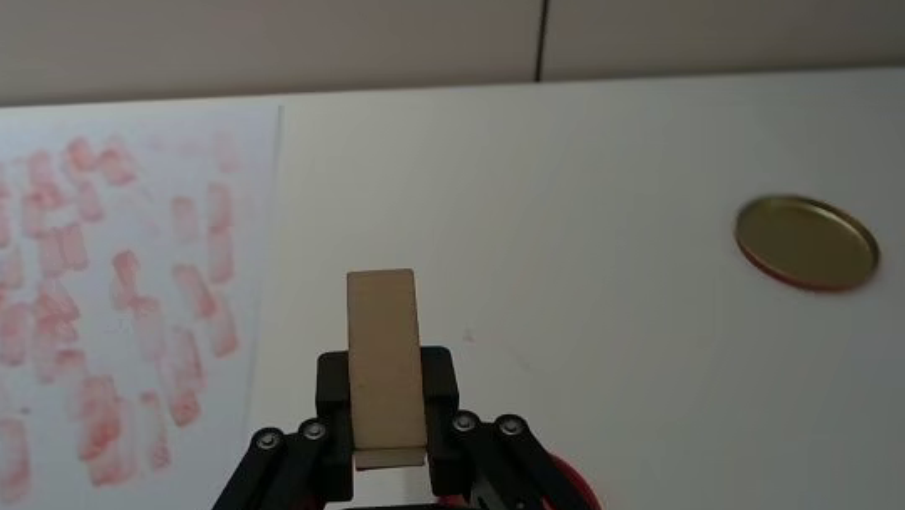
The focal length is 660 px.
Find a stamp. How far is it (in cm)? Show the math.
Position in the image: (384, 359)
Opposite edges: (379, 270), (391, 466)
Span in pixels = sqrt((391 - 379)**2 + (466 - 270)**2) = 196 px
Actual span ~ 4.9 cm
Distance = focal length * actual span / span in pixels = 660 * 4.9 / 196 = 16.5 cm
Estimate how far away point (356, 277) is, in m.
0.18
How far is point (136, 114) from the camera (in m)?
0.47
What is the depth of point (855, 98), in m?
0.42
